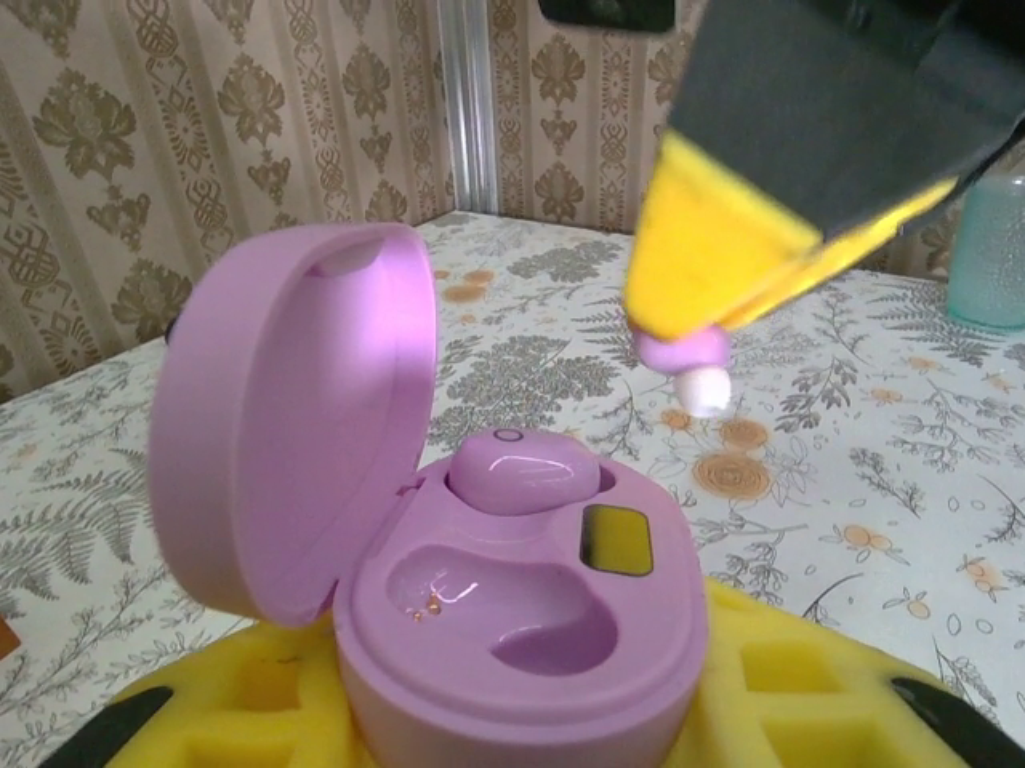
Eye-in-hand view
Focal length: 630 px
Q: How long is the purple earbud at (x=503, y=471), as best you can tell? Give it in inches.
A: 0.8 inches
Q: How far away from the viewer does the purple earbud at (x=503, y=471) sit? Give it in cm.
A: 8.1 centimeters
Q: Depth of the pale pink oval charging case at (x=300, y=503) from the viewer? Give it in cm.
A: 7.0 centimeters
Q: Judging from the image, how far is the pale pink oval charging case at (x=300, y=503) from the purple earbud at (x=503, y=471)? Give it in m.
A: 0.025 meters
